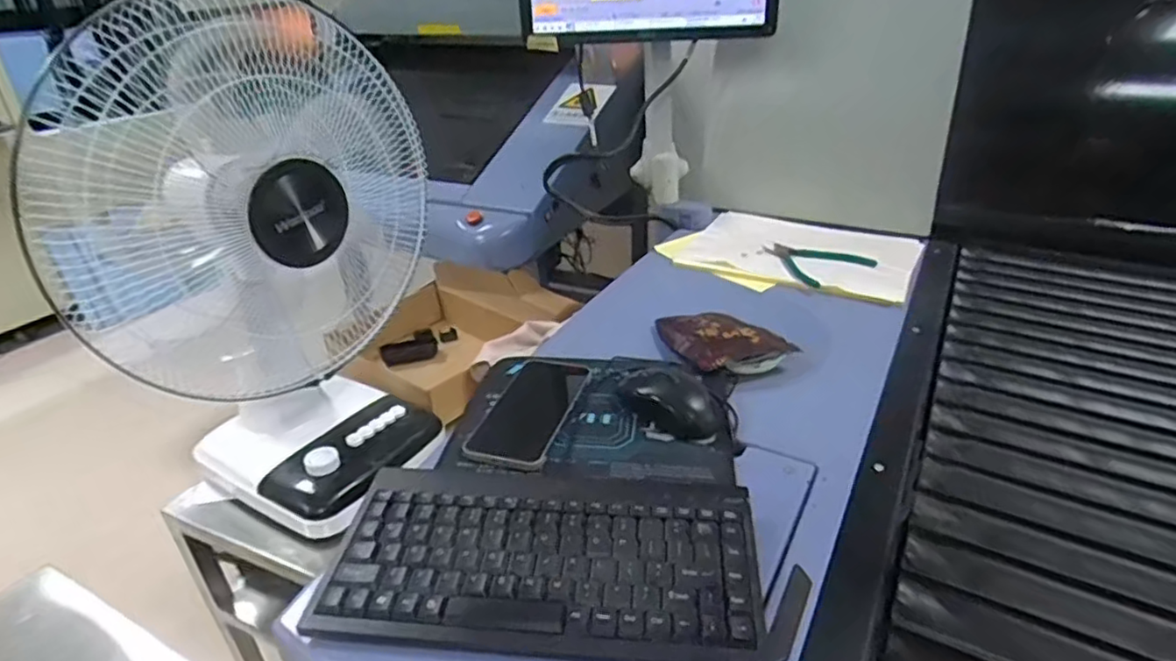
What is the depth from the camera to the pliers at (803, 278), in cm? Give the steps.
Opposite edges: (762, 249), (877, 266)
Real span parallel to the image plane: about 16.3 cm
Apparent span = sqrt((877 - 762)^2 + (266 - 249)^2) = 116 px
Focal length: about 650 px
Depth = focal length * real span / apparent span = 650 * 16.3 / 116 = 91.3 cm
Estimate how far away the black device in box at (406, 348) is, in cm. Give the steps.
Opposite edges: (380, 356), (438, 341)
Real span parallel to the image plane: about 11.8 cm
Apparent span = sqrt((438 - 380)^2 + (356 - 341)^2) = 60 px
Depth = focal length * real span / apparent span = 650 * 11.8 / 60 = 127.8 cm
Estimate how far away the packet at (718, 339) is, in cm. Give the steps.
Opposite edges: (660, 339), (798, 347)
Real span parallel to the image plane: about 16.4 cm
Apparent span = sqrt((798 - 660)^2 + (347 - 339)^2) = 138 px
Depth = focal length * real span / apparent span = 650 * 16.4 / 138 = 77.2 cm
